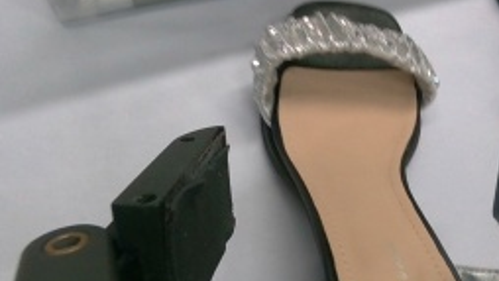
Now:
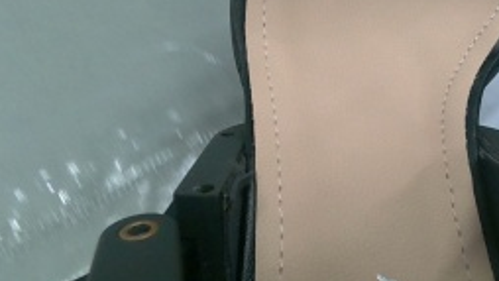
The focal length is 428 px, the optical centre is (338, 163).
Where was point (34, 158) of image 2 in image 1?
out of view
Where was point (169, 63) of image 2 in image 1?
out of view
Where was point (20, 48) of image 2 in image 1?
out of view
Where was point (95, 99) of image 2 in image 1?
out of view
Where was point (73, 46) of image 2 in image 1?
out of view
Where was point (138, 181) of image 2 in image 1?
out of view
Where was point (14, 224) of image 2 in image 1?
out of view
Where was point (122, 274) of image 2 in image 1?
on the gripper
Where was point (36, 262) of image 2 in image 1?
out of view
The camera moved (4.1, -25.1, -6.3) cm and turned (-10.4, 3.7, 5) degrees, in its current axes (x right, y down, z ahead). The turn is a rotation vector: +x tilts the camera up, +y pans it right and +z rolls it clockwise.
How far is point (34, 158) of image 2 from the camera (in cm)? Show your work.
In image 1: out of view, so can't triangulate
Depth ≈ 30.4 cm
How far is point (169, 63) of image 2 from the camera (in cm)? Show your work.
In image 1: out of view, so can't triangulate
Depth ≈ 36.3 cm
